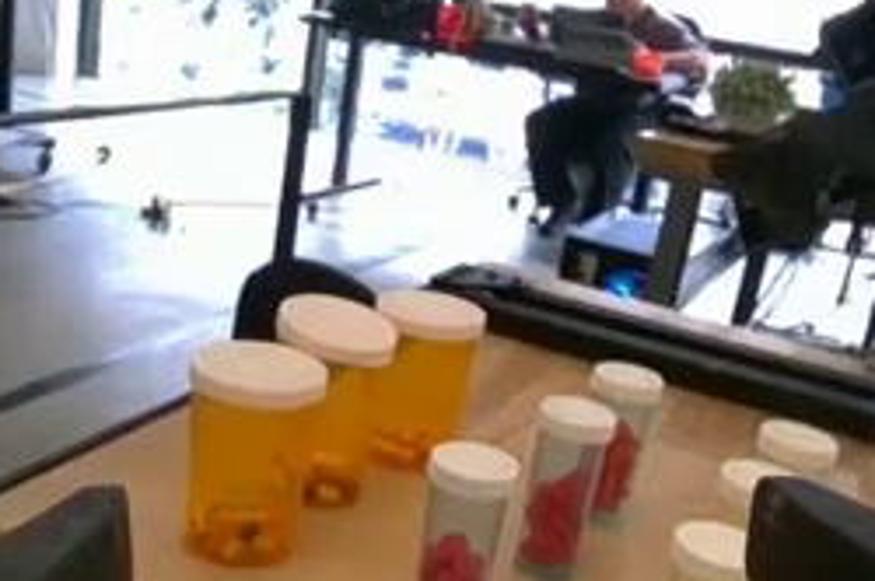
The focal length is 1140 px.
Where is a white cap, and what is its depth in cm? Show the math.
Position in the image: (330, 323)
Opposite edges: (277, 315), (393, 344)
Size in pixels = √((393 − 277)² + (344 − 315)²) = 120 px
Actual size ≈ 4.5 cm
Depth = focal length × actual size / size in pixels = 1140 × 4.5 / 120 = 42.8 cm
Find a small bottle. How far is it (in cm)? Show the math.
Position in the image: (579, 418)
Opposite edges: (545, 580), (580, 401)
Size in pixels = √((580 − 545)² + (580 − 401)²) = 182 px
Actual size ≈ 6.1 cm
Depth = focal length × actual size / size in pixels = 1140 × 6.1 / 182 = 38.2 cm
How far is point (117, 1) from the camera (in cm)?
359.7
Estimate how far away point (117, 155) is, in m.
3.689
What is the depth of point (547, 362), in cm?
69.5
